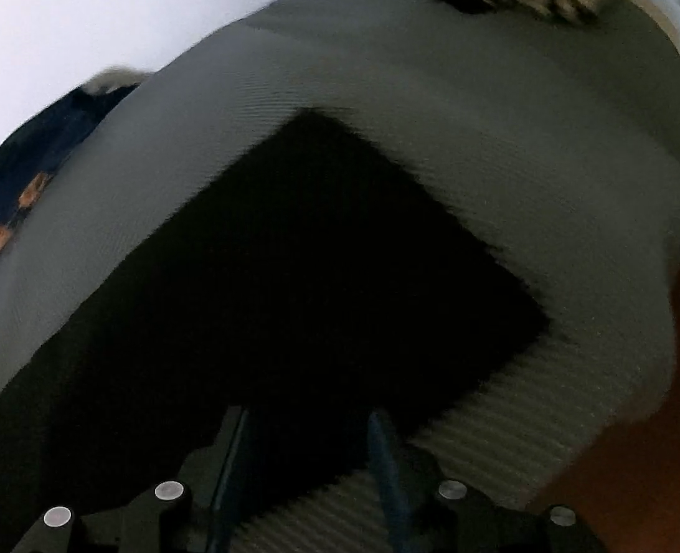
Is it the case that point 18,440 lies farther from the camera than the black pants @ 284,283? yep
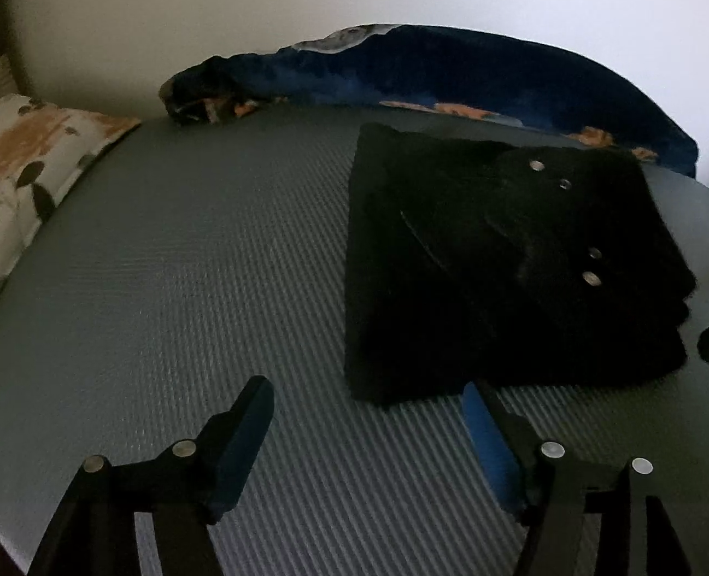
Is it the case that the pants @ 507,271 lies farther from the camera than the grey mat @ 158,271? nope
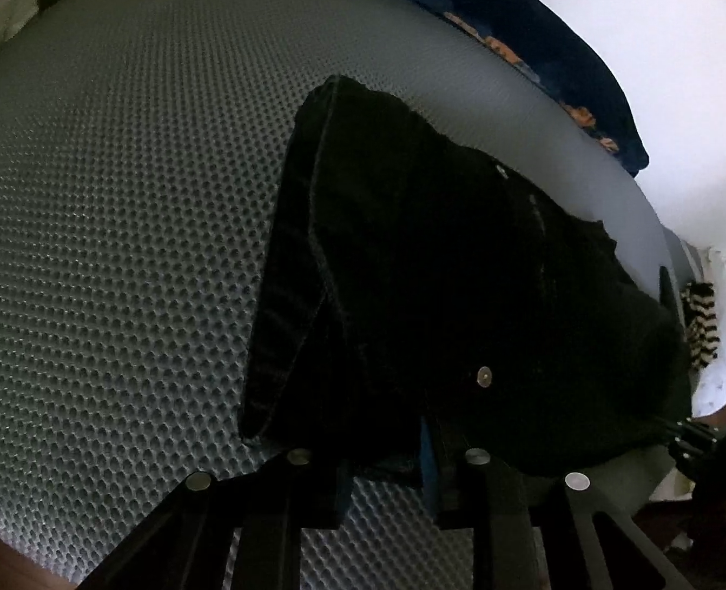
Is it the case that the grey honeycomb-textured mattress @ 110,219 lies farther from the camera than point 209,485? yep
